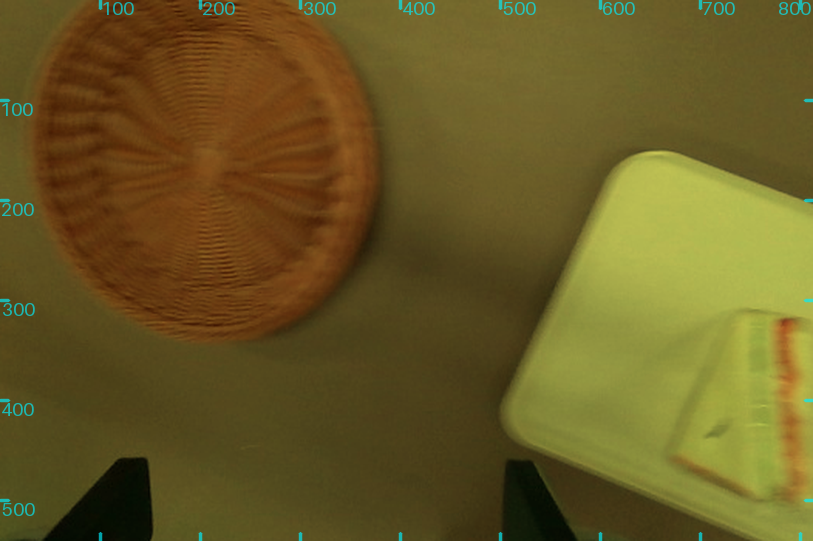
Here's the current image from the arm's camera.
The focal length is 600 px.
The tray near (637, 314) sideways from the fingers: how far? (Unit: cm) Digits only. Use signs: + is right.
+22.5

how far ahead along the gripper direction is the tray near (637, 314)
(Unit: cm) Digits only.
31.7

